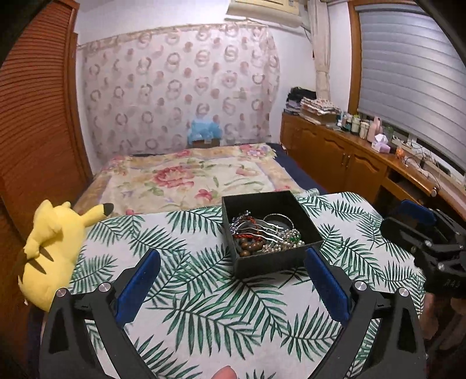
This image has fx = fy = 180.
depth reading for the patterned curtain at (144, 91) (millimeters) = 1509
